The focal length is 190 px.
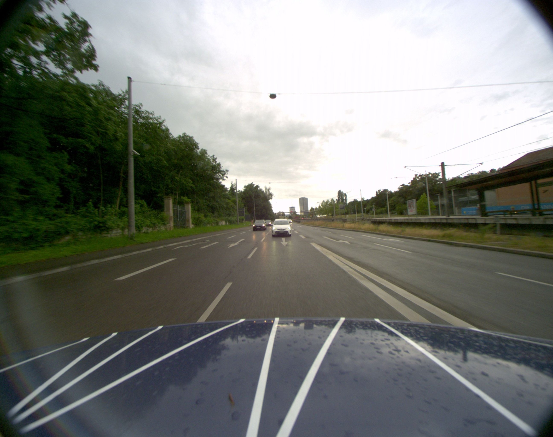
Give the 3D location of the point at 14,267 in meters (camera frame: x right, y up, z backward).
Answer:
(-9.90, -1.76, -7.30)

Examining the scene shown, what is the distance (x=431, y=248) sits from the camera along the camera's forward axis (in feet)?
31.0

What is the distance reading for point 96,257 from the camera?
9179 mm

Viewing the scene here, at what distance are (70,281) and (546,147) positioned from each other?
64.4 meters

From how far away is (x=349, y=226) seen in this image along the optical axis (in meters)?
23.7

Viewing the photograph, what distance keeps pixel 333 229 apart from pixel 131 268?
21.2m

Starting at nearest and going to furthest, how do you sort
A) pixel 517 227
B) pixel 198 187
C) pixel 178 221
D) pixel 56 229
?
pixel 56 229, pixel 517 227, pixel 178 221, pixel 198 187

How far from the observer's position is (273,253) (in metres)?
9.53

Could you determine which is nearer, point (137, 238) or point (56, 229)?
point (56, 229)

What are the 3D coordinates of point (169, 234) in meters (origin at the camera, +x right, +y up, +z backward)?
(-9.65, -1.24, -17.28)

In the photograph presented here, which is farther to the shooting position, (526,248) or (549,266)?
(526,248)

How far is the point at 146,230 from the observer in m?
17.3

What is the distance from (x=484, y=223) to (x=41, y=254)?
88.5 feet

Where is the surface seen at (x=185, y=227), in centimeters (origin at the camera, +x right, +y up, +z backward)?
(-1212, -93, -2566)

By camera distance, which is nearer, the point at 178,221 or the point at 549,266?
the point at 549,266

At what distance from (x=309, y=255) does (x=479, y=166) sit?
23.6 metres

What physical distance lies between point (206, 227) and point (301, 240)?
1785 cm

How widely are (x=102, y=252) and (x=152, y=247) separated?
7.99 ft

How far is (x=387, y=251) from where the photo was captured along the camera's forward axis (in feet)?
29.7

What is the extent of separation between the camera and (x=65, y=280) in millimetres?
6022

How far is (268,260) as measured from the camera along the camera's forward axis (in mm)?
7901

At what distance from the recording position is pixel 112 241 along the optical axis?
12323 mm

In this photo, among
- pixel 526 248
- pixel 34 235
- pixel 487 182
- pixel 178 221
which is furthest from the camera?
pixel 178 221
